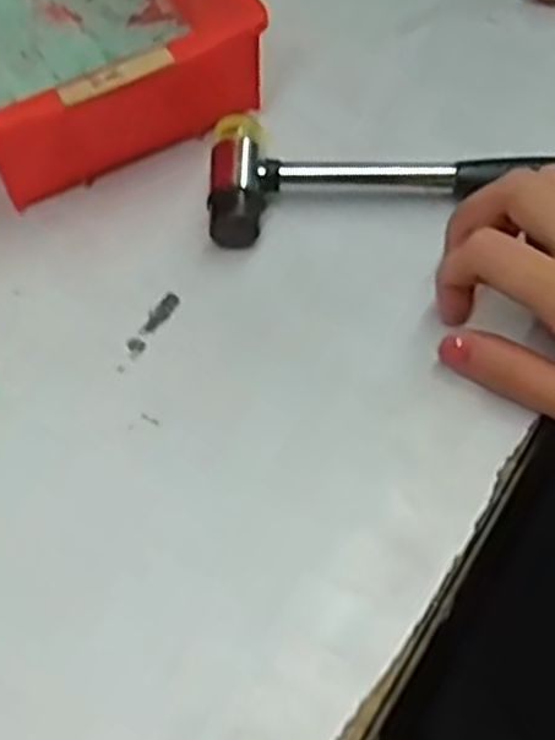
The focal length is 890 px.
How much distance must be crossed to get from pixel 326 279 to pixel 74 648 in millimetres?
175

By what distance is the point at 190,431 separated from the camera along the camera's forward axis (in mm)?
348

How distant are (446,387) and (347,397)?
1.51 inches

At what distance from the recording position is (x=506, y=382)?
34.1 cm

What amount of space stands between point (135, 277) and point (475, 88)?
206 mm

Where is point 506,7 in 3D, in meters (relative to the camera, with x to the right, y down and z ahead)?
(0.116, -0.184, 0.452)

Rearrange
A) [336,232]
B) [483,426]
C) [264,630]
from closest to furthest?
1. [264,630]
2. [483,426]
3. [336,232]

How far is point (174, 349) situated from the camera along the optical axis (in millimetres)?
364

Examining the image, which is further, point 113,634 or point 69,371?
point 69,371

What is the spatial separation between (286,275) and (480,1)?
0.643 ft

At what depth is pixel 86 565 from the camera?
32.3 centimetres

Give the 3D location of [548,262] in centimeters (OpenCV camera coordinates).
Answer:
(9.6, -3.8, 32.4)

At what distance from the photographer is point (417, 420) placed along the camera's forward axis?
1.146 feet

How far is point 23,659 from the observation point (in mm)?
307

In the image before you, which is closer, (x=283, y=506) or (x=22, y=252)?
(x=283, y=506)

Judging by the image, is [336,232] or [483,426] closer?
[483,426]

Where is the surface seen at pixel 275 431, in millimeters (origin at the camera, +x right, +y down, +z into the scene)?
(-1, 24, 351)

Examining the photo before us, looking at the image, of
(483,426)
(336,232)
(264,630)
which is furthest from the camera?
(336,232)

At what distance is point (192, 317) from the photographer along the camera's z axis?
14.60 inches

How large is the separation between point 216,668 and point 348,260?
171 mm

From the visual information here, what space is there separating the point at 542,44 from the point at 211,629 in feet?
1.06

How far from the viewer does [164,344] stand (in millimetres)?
364

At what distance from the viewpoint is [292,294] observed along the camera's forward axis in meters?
0.38
